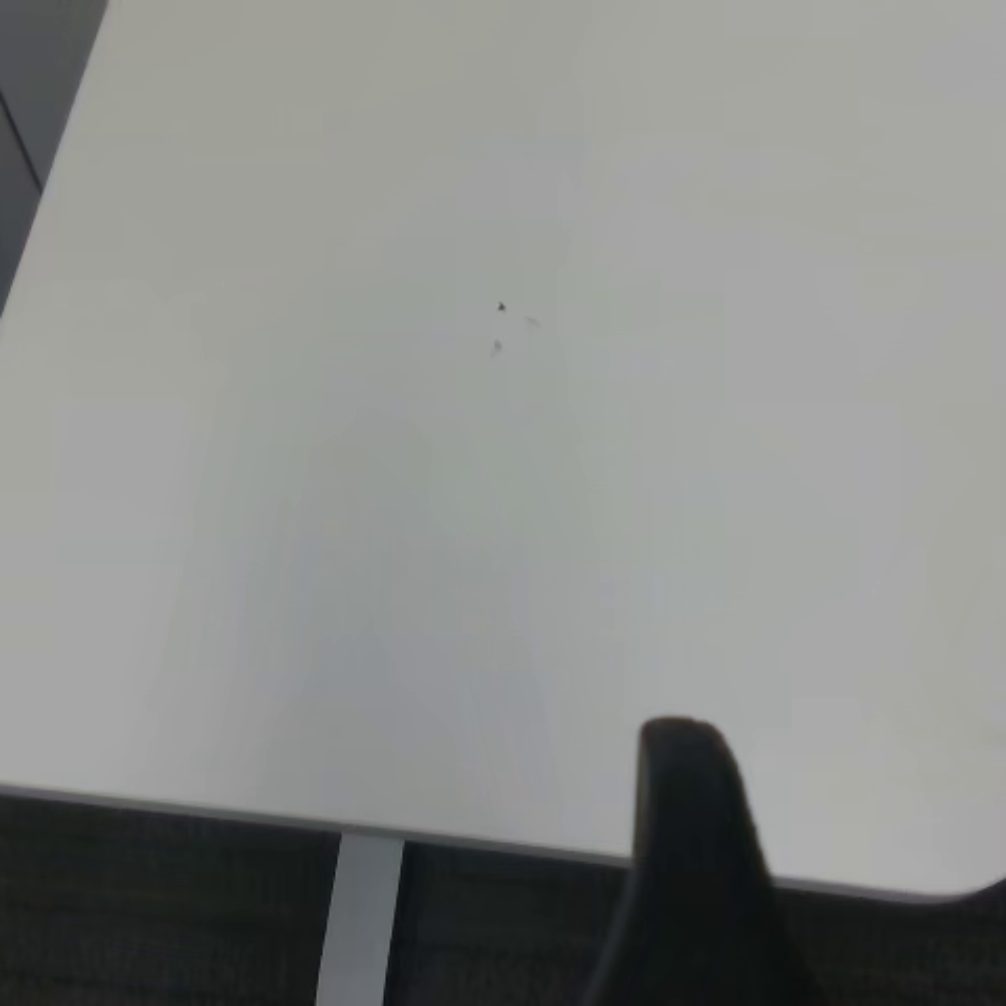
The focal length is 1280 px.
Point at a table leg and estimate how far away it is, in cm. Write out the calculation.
Position in the image: (365, 912)
Edges: (330, 918), (391, 926)
Size in pixels = √((391 − 330)² + (926 − 918)²) = 62 px
Real size ≈ 5.8 cm
Depth = focal length × real size ÷ size in pixels = 1280 × 5.8 ÷ 62 = 119.7 cm
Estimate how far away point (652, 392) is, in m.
0.54
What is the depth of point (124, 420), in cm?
53.7
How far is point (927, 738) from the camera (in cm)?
47.3
